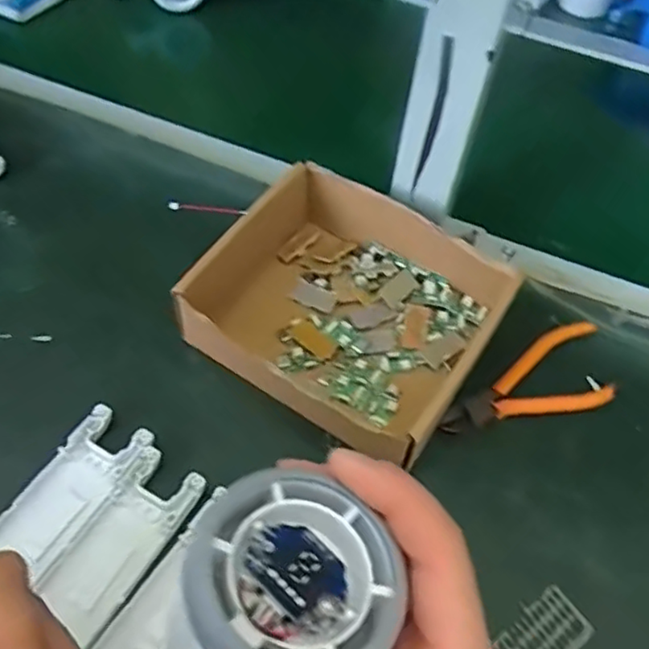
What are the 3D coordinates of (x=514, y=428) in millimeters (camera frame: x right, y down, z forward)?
(113, 61, 378)

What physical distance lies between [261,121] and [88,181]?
696 millimetres

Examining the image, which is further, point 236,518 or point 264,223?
point 264,223

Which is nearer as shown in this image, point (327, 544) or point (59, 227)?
point (327, 544)

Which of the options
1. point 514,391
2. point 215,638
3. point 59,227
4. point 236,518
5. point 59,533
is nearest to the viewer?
point 215,638

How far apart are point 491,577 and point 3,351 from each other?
0.313m

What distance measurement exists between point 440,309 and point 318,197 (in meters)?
0.114

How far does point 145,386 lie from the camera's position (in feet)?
1.246

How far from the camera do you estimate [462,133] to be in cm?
37.2

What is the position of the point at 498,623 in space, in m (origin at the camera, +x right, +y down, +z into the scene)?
(0.087, 0.149, 0.322)

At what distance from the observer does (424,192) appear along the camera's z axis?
1.369ft

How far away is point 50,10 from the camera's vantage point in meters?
0.648

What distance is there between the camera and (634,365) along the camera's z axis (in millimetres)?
407

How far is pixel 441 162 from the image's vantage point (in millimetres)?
396

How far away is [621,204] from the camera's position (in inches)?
30.96

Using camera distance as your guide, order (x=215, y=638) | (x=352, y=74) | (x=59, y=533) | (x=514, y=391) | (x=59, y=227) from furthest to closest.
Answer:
(x=352, y=74), (x=59, y=227), (x=514, y=391), (x=59, y=533), (x=215, y=638)

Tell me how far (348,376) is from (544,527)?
0.453 ft

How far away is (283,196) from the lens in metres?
0.416

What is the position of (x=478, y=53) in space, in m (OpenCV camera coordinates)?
(0.081, -0.144, 0.333)

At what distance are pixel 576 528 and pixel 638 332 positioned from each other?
0.464 feet

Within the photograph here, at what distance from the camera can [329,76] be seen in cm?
109.3

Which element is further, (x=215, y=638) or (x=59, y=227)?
(x=59, y=227)
